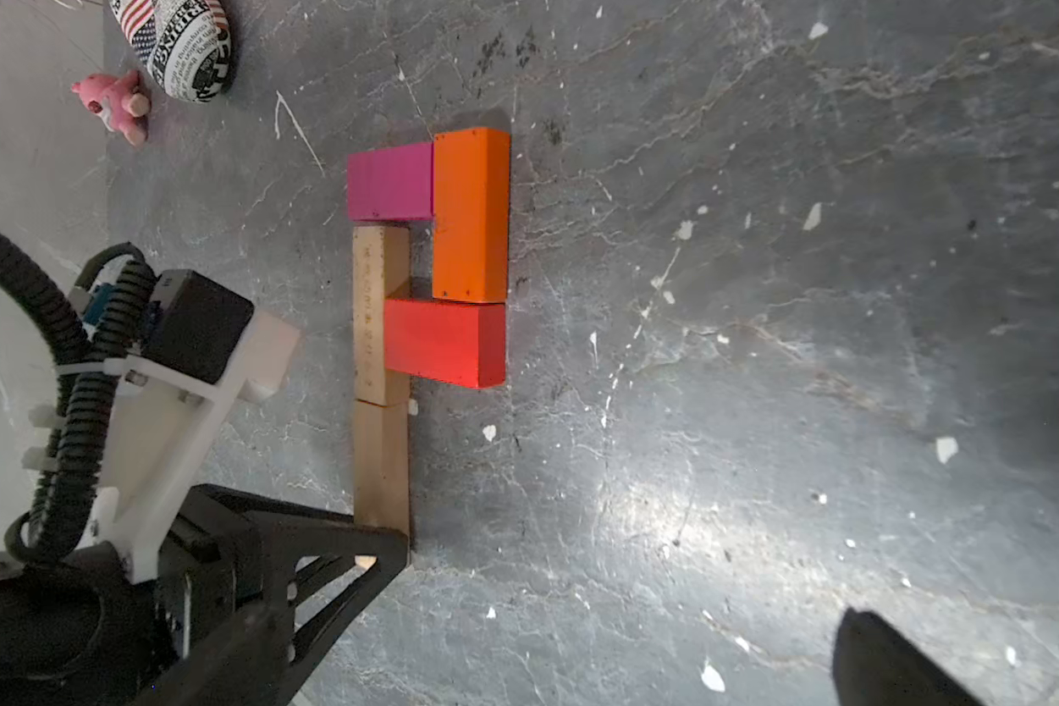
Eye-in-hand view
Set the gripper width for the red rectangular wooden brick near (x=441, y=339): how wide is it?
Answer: Approx. 1.2 in
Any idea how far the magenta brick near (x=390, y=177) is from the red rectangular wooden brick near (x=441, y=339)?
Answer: Approx. 2.7 in
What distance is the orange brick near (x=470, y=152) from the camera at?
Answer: Approx. 8.3 in
